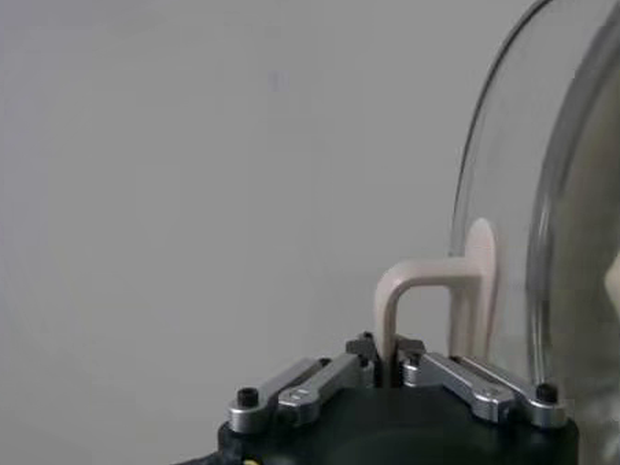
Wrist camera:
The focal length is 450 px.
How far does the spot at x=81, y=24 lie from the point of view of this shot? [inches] 21.0
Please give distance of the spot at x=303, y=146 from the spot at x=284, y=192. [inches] 2.2
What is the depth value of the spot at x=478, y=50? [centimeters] 46.4
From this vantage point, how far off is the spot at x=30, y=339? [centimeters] 59.4
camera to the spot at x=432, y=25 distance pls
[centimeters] 46.7
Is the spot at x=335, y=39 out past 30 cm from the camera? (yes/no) yes
